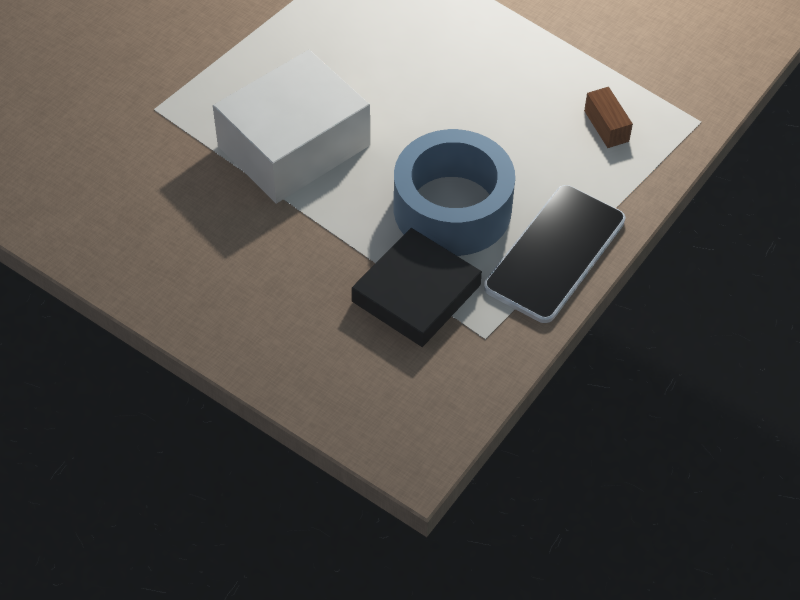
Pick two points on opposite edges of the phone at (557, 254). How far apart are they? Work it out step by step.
Real span ≈ 7.0 cm
Edge pixels: (524, 230), (585, 275)
Span in pixels = √((585 − 524)² + (275 − 230)²) = 76 px
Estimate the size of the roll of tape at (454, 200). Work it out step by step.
Real span ≈ 11.6 cm
Edge pixels: (454, 129), (454, 253)
Span in pixels = 253 − 129 = 124 px
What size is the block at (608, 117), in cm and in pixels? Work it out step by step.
Real span ≈ 5.7 cm
Edge pixels: (592, 91), (624, 142)
Span in pixels = √((624 − 592)² + (142 − 91)²) = 60 px
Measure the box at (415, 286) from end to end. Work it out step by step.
Real span ≈ 8.6 cm
Edge pixels: (383, 321), (448, 251)
Span in pixels = √((448 − 383)² + (321 − 251)²) = 96 px
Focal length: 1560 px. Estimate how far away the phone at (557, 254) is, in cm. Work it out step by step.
Depth = focal length × real span / span in pixels = 1560 × 7.0 / 76 = 143.7 cm
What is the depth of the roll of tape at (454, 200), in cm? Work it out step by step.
Depth = focal length × real span / span in pixels = 1560 × 11.6 / 124 = 145.9 cm
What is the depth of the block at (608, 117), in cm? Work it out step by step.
Depth = focal length × real span / span in pixels = 1560 × 5.7 / 60 = 148.2 cm
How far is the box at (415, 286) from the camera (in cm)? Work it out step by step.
Depth = focal length × real span / span in pixels = 1560 × 8.6 / 96 = 139.8 cm
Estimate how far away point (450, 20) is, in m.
1.55
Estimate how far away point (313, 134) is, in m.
1.39
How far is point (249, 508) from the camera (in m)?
2.25
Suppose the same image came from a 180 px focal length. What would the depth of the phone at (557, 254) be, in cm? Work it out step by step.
Depth = focal length × real span / span in pixels = 180 × 7.0 / 76 = 16.6 cm
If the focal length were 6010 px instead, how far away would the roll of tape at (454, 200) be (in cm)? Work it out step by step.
Depth = focal length × real span / span in pixels = 6010 × 11.6 / 124 = 562.2 cm
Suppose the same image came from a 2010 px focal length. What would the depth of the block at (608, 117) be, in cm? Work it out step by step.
Depth = focal length × real span / span in pixels = 2010 × 5.7 / 60 = 190.9 cm
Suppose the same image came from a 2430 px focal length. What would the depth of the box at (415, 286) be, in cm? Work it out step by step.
Depth = focal length × real span / span in pixels = 2430 × 8.6 / 96 = 217.7 cm
